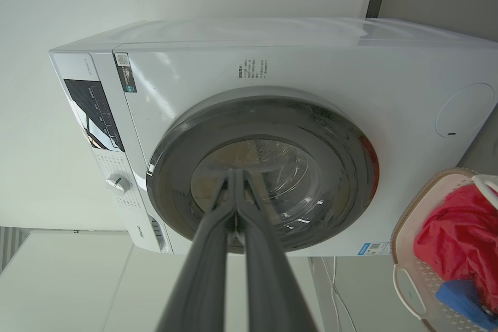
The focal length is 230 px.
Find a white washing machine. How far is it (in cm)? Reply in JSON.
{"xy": [247, 105], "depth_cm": 34.3}
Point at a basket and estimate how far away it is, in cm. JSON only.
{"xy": [442, 319], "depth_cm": 41.5}
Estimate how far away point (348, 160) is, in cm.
41.5
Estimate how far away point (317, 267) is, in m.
1.406
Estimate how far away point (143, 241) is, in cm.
70.4
